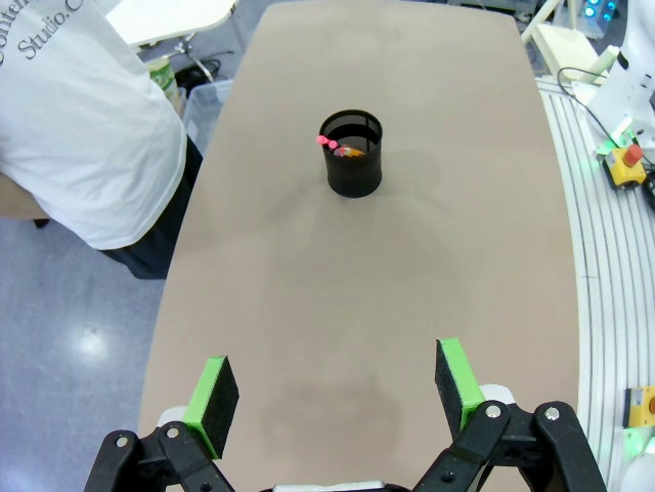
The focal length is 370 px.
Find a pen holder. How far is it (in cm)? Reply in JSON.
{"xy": [353, 176], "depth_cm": 49.0}
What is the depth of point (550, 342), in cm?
43.0
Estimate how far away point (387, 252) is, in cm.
50.3
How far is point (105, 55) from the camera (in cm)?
47.5
